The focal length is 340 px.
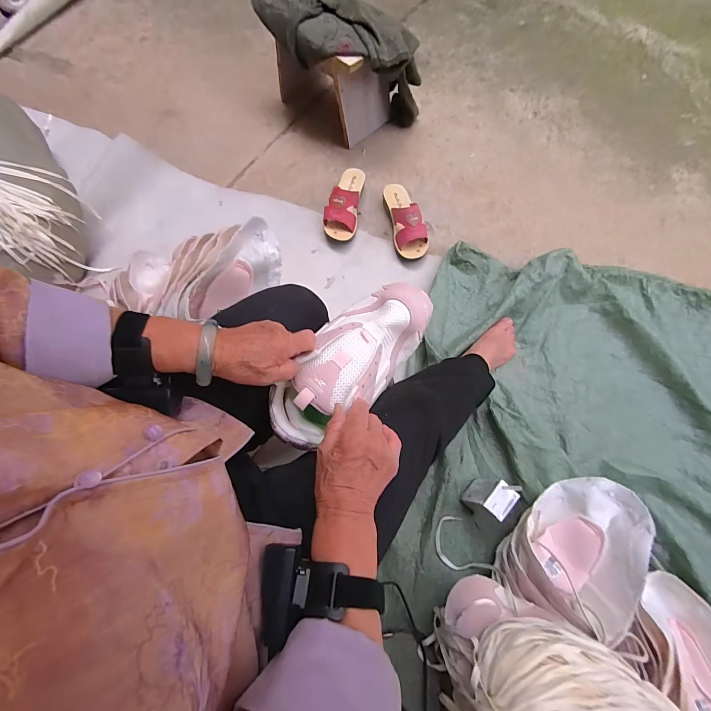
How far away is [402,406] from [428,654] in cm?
52.6

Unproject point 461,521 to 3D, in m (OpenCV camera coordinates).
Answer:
(0.213, 0.332, 0.684)

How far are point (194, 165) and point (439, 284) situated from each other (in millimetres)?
823

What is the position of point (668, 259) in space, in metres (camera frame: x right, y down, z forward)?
(0.796, -0.246, 0.871)

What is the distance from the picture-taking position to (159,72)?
1.044m

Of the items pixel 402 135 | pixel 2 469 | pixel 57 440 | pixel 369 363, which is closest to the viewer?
pixel 2 469

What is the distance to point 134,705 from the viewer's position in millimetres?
149

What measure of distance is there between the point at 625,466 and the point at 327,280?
755mm

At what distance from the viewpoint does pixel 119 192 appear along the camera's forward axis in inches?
38.18

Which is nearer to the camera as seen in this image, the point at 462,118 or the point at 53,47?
the point at 462,118

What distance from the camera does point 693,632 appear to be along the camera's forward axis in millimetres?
511

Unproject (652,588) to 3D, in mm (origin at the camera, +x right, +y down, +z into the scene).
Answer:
(467, 367, 538)

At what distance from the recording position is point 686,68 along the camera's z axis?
1059 mm

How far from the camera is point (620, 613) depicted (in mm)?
506

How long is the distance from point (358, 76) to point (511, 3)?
0.836m

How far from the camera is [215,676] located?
0.219m

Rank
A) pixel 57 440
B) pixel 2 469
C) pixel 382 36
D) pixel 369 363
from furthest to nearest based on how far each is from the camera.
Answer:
pixel 382 36, pixel 369 363, pixel 57 440, pixel 2 469

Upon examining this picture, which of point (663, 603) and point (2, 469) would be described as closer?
point (2, 469)

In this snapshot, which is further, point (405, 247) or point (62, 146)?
point (62, 146)

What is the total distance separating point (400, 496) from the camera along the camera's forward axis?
0.400 m

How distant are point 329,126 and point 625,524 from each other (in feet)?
3.978

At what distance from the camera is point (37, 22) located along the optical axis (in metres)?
1.171

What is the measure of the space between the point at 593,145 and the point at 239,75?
1.123 m
